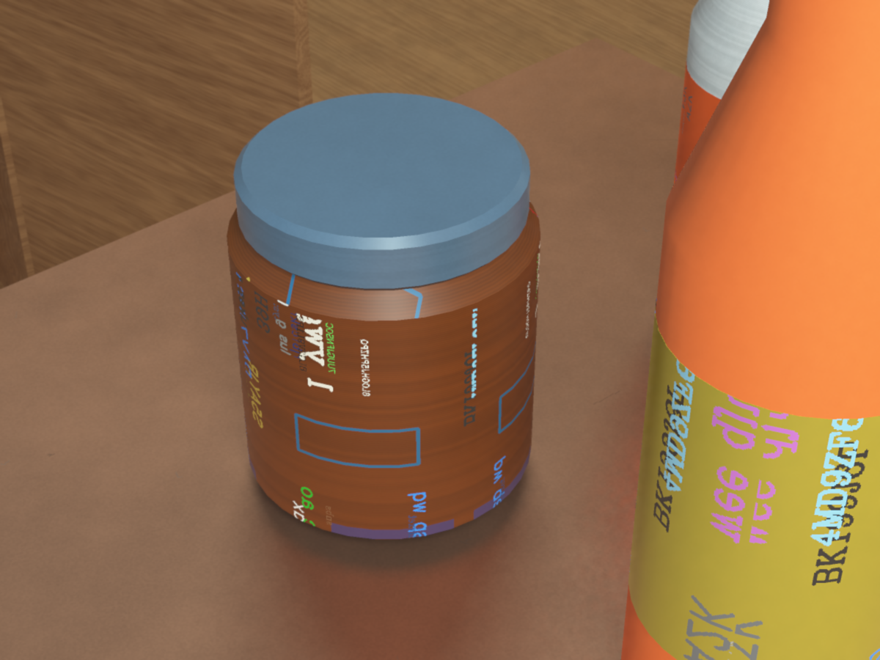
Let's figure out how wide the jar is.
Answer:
around 3.0 inches
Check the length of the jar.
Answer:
around 4.6 inches
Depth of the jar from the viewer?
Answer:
around 14.6 inches
